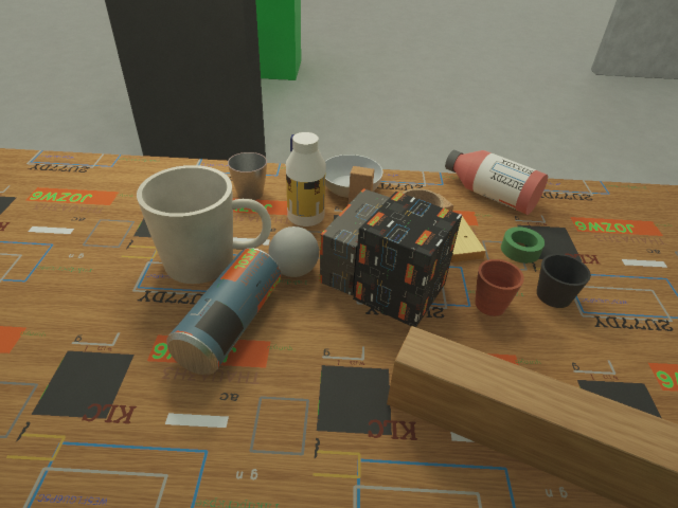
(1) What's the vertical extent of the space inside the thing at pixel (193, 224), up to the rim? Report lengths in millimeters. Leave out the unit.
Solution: 93
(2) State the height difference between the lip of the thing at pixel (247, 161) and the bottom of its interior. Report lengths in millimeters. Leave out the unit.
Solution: 47
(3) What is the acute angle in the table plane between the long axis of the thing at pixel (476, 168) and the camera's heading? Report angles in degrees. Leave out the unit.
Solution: 52
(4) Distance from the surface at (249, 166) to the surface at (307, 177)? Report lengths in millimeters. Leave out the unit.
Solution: 133
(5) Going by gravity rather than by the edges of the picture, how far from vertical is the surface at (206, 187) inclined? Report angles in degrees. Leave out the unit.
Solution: 4
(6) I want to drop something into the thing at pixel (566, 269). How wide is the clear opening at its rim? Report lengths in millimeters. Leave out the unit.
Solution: 46
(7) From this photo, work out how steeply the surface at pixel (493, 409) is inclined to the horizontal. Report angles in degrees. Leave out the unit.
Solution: 90
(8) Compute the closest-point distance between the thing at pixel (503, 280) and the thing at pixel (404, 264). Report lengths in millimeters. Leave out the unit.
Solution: 31
